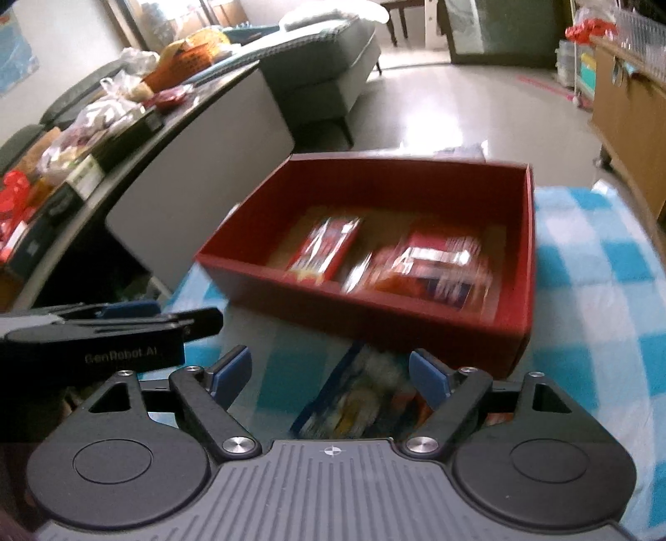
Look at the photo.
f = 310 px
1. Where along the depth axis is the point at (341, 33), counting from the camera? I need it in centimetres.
70.4
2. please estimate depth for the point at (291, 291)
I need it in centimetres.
22.5
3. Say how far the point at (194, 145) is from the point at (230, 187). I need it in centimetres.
13.8
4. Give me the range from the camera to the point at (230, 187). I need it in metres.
0.636
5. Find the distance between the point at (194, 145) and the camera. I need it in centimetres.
52.1
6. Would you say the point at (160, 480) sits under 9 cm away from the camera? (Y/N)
Y.
